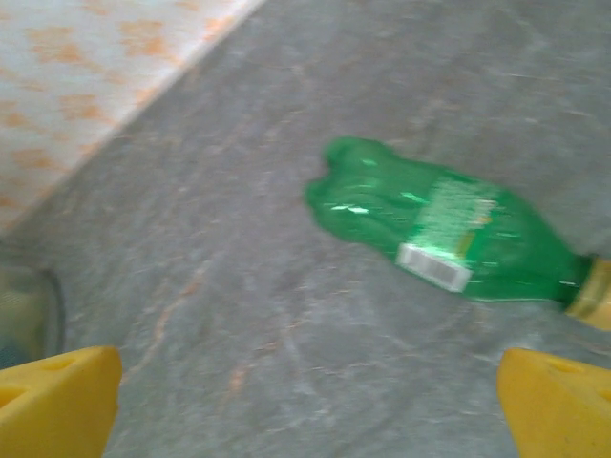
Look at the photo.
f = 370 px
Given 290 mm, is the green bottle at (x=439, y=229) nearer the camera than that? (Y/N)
Y
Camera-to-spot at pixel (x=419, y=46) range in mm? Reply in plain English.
It's about 265 mm away.
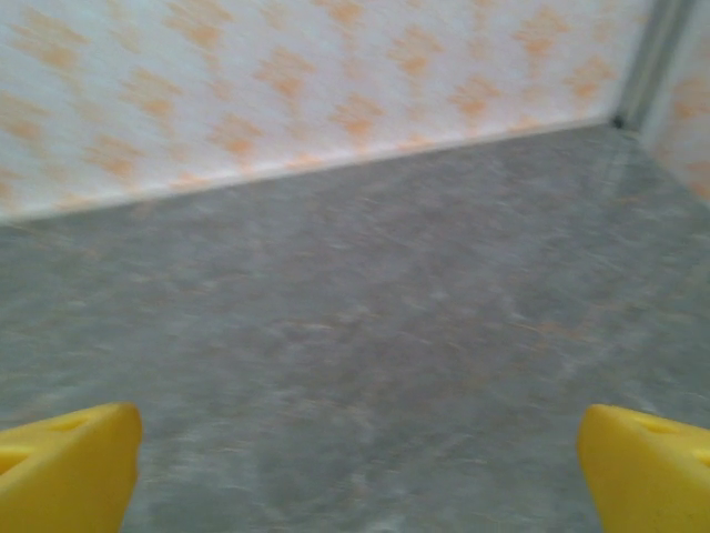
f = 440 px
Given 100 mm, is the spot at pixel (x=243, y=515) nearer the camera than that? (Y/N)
N
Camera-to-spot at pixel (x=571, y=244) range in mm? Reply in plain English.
It's about 383 mm away.
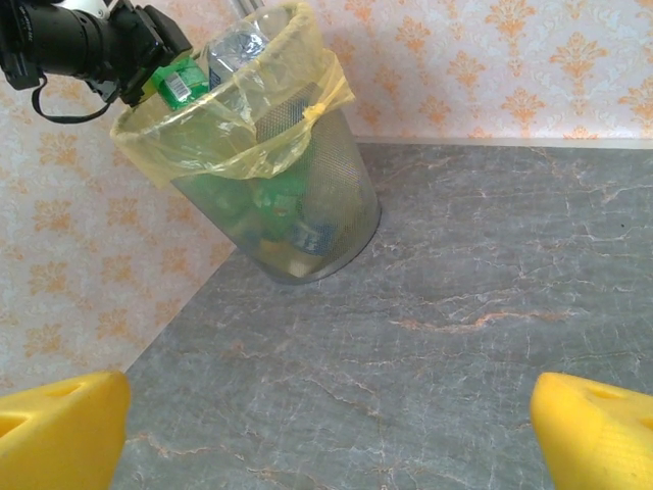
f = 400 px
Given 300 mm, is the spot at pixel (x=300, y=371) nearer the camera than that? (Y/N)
N
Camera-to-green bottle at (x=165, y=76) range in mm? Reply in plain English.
It's about 453 mm away.
